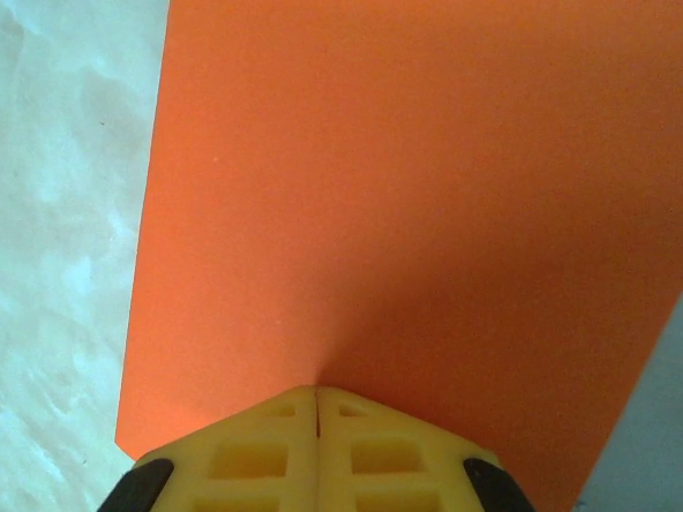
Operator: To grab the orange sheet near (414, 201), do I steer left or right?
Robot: From what I can see, right.
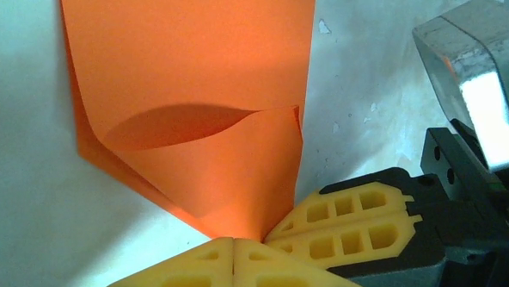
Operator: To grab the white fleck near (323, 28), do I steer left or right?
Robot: From what I can see, right.
